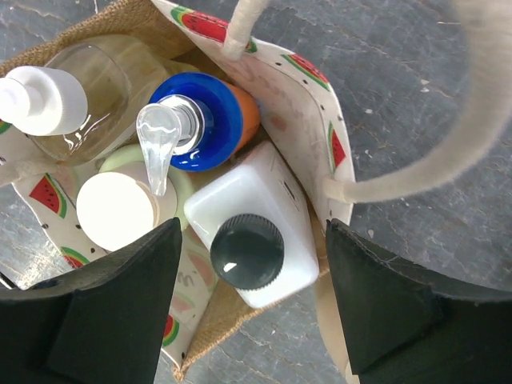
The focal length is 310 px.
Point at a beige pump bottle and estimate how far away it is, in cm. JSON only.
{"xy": [77, 104], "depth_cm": 14.6}
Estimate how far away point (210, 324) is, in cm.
22.1
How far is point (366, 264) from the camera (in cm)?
9.5
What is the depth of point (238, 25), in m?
0.142
